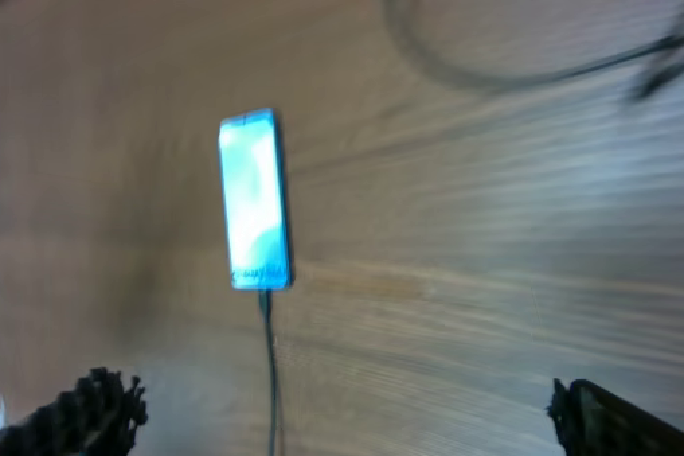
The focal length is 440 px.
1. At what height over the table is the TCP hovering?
The drop is 224 millimetres.
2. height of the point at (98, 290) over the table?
Its height is 0 millimetres.
